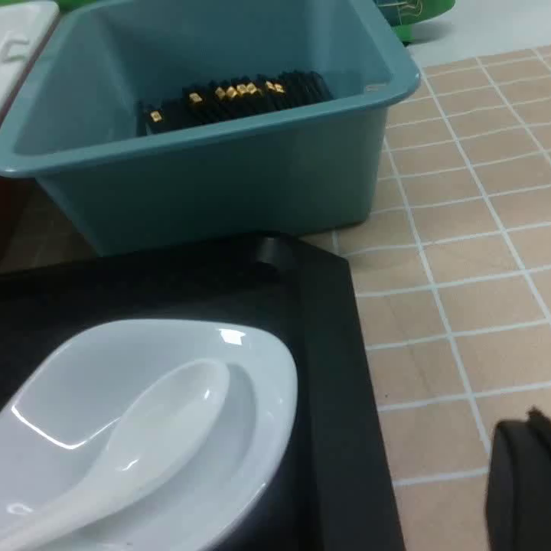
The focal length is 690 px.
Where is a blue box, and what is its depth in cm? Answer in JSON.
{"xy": [225, 176], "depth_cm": 37.5}
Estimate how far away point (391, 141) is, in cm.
50.7
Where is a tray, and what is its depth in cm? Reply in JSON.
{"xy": [332, 383], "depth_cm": 28.4}
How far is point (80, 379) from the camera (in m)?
0.315
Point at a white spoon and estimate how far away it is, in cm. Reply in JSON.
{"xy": [132, 451], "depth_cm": 28.0}
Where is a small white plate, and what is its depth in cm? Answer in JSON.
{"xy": [57, 398], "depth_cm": 30.8}
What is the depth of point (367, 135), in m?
0.374
